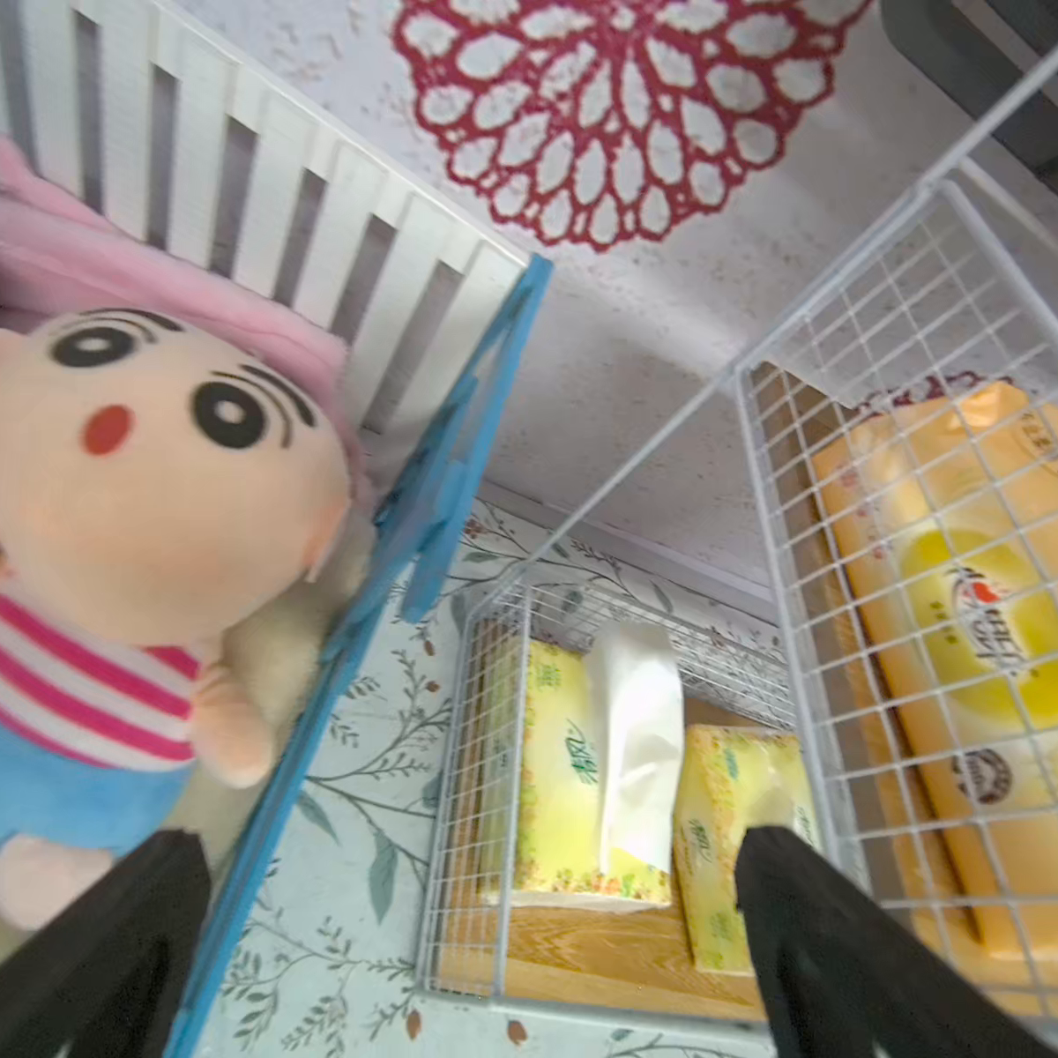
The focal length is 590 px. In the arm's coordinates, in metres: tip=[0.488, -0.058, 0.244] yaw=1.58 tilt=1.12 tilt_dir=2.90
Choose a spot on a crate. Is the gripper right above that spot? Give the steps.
Crate: at (460, 477)
Where the gripper would land: (250, 920)
Offset right in the picture: about 0.008 m
Offset up in the picture: about 0.099 m
Picture right, in the arm's axes = (cos(yaw), sin(yaw)) = (cos(1.58), sin(1.58)) = (-0.009, 1.000)
Picture up, in the arm's axes = (-sin(yaw), cos(yaw)) = (-1.000, -0.009)
Move = offset right * picture right + offset up * picture up = 0.008 * (-0.009, 1.000) + 0.099 * (-1.000, -0.009) = (-0.099, 0.007) m
Target = tip + move = (0.488, -0.058) + (-0.099, 0.007) = (0.389, -0.051) m
Length of the move = sqrt((-0.099)^2 + 0.007^2) = 0.099 m
Lined up (within 0.02 m)? 0.099 >= 0.02, so no
